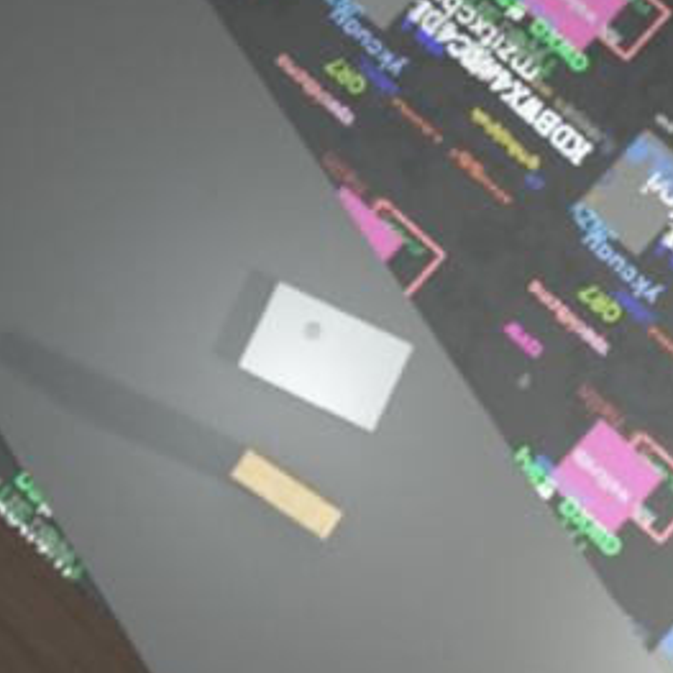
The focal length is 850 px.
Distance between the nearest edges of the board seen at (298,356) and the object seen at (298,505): 0.03m
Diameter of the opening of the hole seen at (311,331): 0.01m
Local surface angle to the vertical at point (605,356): 90 deg
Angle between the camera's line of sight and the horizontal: 82 deg
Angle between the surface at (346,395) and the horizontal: 0 deg
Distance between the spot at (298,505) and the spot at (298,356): 0.09m
